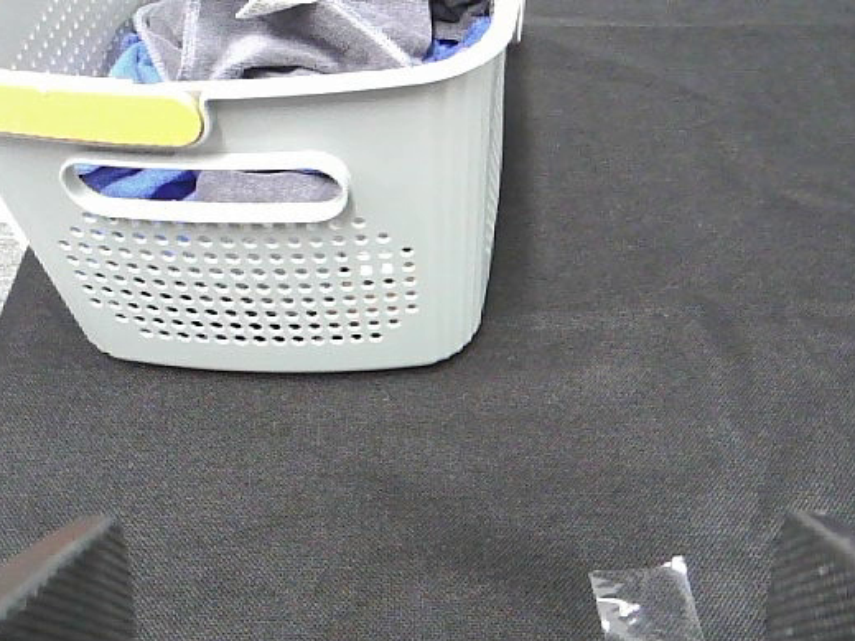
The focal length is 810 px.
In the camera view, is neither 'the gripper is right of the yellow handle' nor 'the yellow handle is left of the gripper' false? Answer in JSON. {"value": "yes"}
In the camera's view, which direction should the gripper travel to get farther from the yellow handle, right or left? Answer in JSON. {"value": "right"}
